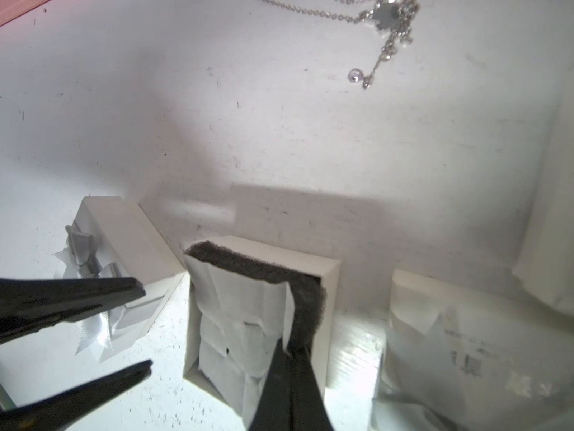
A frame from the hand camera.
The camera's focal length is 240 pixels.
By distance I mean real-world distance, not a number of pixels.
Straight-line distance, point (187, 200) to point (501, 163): 17 centimeters.
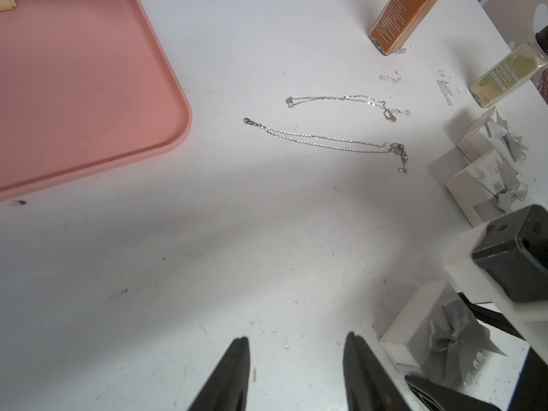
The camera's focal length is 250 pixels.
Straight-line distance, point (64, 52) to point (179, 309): 22 centimeters.
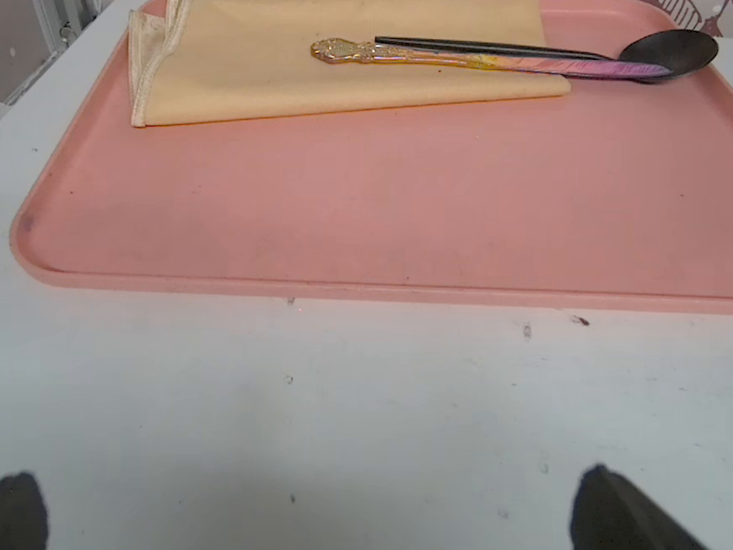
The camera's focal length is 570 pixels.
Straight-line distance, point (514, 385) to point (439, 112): 16 centimeters.
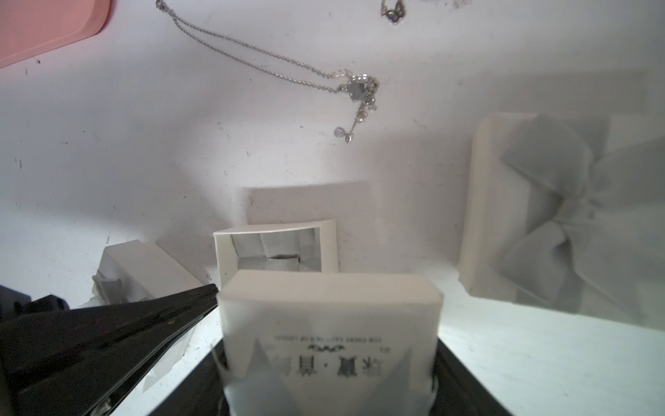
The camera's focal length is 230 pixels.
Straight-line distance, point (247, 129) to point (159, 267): 12 centimeters.
